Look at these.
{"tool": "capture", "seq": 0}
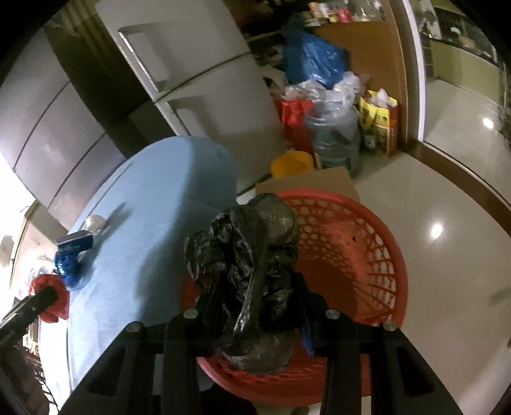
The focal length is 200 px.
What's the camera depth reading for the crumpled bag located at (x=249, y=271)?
Roughly 3.7 inches
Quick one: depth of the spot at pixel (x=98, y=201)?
Roughly 19.4 inches
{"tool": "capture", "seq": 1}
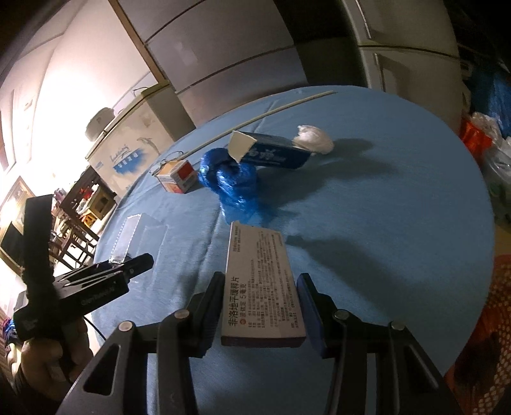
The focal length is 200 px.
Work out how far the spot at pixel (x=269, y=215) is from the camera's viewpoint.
Roughly 8.8 inches
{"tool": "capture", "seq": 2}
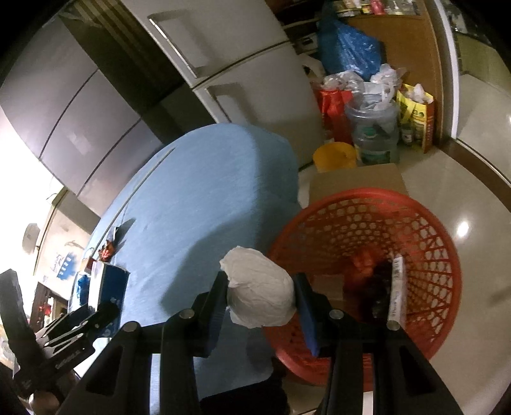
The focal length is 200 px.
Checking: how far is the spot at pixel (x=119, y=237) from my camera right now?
Roughly 16.2 inches
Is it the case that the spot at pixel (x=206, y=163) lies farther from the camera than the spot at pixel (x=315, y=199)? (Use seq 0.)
Yes
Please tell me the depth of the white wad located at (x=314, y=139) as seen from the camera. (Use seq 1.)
Roughly 9.3 inches
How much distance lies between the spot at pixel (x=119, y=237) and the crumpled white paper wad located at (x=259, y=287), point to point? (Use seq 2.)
Roughly 18.6 inches
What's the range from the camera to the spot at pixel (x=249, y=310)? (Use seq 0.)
Roughly 3.3 inches
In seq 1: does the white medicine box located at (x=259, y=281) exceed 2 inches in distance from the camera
Yes
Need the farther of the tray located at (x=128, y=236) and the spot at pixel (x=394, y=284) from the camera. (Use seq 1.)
The tray located at (x=128, y=236)
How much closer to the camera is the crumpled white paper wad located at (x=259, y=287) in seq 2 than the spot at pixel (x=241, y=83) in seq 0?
25.2 inches
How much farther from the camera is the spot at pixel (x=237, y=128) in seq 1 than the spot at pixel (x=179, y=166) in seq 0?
5.6 inches
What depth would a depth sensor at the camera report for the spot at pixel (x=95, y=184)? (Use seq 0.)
Roughly 26.5 inches
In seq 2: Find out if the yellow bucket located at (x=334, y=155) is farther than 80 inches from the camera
No
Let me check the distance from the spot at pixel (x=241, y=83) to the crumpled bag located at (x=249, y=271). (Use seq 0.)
Roughly 37.2 inches
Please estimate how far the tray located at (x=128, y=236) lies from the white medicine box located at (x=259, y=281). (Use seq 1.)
Roughly 6.8 inches
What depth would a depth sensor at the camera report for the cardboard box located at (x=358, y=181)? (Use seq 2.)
Roughly 15.4 inches
